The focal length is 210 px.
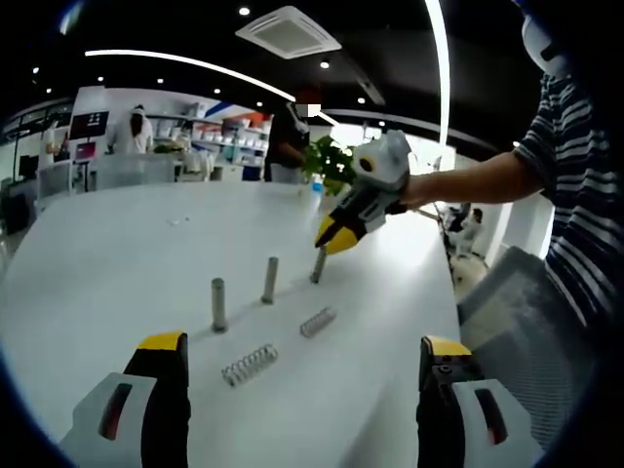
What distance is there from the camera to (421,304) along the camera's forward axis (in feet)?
0.987

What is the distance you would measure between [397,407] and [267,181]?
1542 mm

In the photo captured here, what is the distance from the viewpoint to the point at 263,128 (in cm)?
482.2

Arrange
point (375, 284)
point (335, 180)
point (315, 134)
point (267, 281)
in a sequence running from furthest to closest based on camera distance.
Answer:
point (315, 134) > point (335, 180) > point (375, 284) > point (267, 281)

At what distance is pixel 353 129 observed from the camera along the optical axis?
482.6cm

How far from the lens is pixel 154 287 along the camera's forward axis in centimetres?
20.4

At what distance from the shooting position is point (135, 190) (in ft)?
2.016

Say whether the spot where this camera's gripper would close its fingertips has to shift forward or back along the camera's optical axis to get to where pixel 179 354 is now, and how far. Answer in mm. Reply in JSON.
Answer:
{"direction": "back", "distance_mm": 44}

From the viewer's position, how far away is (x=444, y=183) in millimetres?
270

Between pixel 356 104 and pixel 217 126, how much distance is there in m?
3.293

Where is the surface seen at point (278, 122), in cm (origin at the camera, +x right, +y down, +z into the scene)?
(-21.4, -83.2, 127.1)

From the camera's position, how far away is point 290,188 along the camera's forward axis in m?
1.244

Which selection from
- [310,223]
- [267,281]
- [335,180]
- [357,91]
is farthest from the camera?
[357,91]

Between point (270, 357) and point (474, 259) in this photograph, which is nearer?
point (270, 357)

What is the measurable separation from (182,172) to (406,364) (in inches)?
113.68

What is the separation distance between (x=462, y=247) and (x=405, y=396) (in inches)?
127.62

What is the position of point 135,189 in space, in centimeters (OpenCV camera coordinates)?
(-73.5, -21.7, 62.3)

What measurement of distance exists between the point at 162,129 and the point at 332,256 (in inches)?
189.42

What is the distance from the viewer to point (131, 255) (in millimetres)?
242

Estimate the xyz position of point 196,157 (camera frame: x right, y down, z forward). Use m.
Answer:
(-1.484, -1.103, 2.282)

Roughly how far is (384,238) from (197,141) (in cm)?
464.8

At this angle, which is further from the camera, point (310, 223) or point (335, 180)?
point (335, 180)

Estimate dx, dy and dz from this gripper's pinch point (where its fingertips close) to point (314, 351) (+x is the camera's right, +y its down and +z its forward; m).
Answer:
(0.002, 0.052, 0.070)

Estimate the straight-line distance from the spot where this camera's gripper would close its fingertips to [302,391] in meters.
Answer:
0.072

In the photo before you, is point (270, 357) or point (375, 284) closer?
point (270, 357)

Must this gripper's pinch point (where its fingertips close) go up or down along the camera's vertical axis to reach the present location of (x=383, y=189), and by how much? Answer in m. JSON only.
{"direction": "up", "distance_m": 0.133}

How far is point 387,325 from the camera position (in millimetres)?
242
